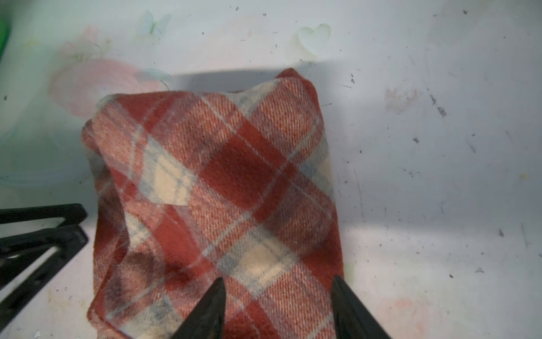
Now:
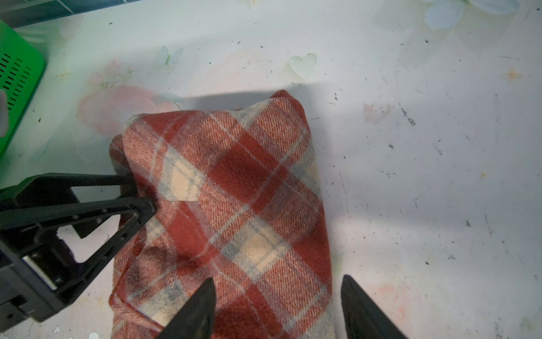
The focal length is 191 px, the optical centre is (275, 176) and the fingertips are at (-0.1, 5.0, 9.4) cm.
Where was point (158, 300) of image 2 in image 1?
[143, 320]
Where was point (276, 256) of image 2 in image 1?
[281, 269]
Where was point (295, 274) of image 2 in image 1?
[304, 290]
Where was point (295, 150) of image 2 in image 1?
[306, 144]
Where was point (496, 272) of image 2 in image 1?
[529, 288]
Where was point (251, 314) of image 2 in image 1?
[252, 335]
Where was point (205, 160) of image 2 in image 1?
[196, 156]
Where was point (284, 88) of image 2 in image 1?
[291, 66]
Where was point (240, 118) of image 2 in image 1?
[240, 103]
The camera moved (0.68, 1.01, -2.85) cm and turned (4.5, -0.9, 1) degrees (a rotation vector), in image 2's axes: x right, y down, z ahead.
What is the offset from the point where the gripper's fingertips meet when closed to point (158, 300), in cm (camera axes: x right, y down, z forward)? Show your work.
In image 1: (143, 320)
Lens distortion: small
Without the rotation = (143, 320) rotated by (-4.5, 0.9, -1) degrees = (142, 346)
Shift in y = 346 - 300 = 46 px
Pixels from centre = 346 - 176 = 170 px
Depth = (focal length * move down - pixels from centre * move ahead) / shift = (191 * 1.01 - 170 * (-2.85)) / 46 = (192.91 - (-484.5)) / 46 = 677.41 / 46 = 14.7 cm
Right of the camera ~ -9.1 cm
Down from the camera ~ 9.0 cm
From the fingertips = (right, down, depth) - fingertips = (-9.1, 9.0, 14.7) - (-0.1, 5.0, 9.4) = (-9.0, 4.0, 5.3) cm
Is that point where the fingertips would close? no
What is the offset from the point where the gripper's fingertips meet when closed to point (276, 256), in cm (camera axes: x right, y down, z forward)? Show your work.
In image 1: (281, 269)
Lens distortion: small
Without the rotation = (281, 269) rotated by (-4.5, 0.9, -1) degrees = (286, 288)
Shift in y = 288 - 256 = 32 px
Pixels from centre = 288 - 176 = 112 px
Depth = (focal length * move down - pixels from centre * move ahead) / shift = (191 * 1.01 - 112 * (-2.85)) / 32 = (192.91 - (-319.2)) / 32 = 512.11 / 32 = 16.0 cm
Right of the camera ~ 0.1 cm
Down from the camera ~ 6.3 cm
From the fingertips = (right, down, depth) - fingertips = (0.1, 6.3, 16.0) - (-0.1, 5.0, 9.4) = (0.2, 1.3, 6.6) cm
Is that point where the fingertips would close? no
